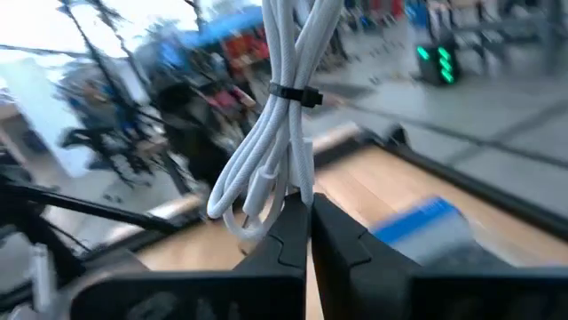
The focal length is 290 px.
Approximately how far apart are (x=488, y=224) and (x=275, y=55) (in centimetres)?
40.5

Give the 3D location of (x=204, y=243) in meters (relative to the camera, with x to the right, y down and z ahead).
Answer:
(-0.160, 0.169, 0.584)

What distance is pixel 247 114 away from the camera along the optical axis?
48.6 centimetres

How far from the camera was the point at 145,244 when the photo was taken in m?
0.644

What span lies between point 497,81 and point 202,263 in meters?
3.729

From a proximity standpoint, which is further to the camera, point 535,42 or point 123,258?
point 535,42

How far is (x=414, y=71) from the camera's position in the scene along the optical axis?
4072 millimetres

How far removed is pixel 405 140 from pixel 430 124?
8.172 ft

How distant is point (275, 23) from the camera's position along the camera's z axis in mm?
95

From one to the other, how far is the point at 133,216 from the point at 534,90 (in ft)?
11.274

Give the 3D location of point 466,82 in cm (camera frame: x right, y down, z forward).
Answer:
(217.8, -92.3, 338.8)

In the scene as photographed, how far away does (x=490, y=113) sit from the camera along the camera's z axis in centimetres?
256.9

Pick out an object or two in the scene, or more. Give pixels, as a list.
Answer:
- black tie (295, 94)

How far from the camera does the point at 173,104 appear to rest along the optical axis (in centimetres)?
45.0

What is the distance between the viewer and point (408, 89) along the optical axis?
378.7 centimetres

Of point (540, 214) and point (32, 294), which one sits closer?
point (540, 214)

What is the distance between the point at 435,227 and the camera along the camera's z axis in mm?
314

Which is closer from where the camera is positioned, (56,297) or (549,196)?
(56,297)
